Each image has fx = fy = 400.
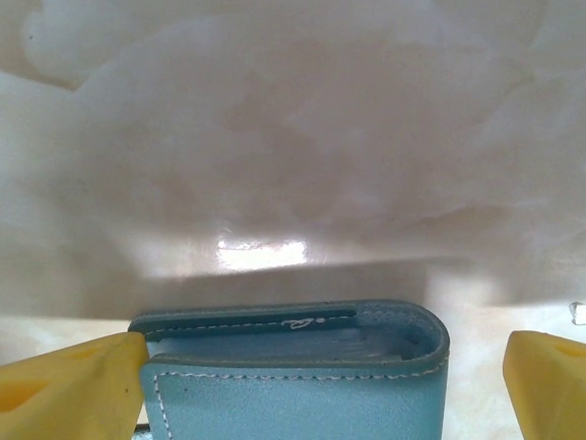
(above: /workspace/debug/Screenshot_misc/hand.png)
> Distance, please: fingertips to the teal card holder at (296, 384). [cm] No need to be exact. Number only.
1
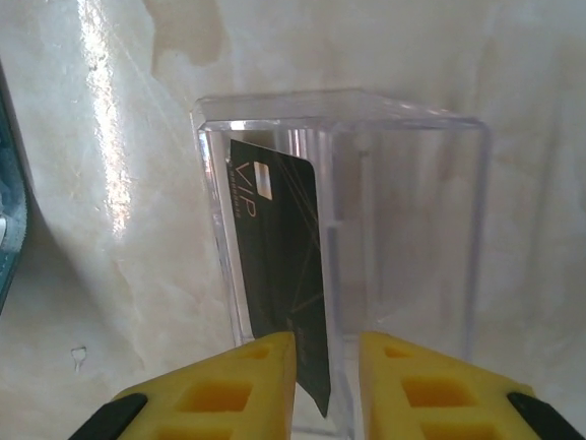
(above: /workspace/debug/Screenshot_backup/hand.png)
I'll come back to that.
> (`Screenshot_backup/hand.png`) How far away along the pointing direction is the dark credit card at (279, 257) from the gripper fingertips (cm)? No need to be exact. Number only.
4
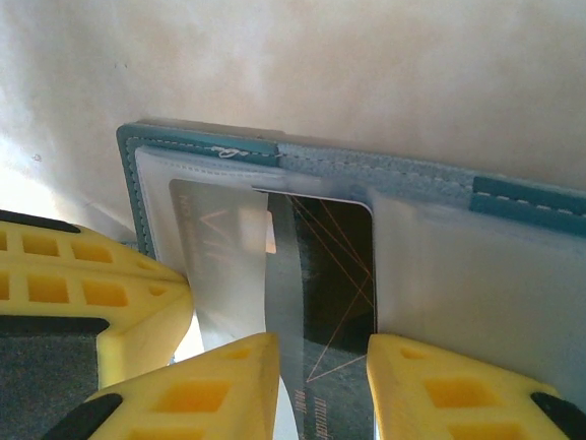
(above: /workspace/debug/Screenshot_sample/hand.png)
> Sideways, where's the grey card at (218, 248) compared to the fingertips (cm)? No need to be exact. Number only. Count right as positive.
-3
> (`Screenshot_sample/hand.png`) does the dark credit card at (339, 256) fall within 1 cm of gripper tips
No.
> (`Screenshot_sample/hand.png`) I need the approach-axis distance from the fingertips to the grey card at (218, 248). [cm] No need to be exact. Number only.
2
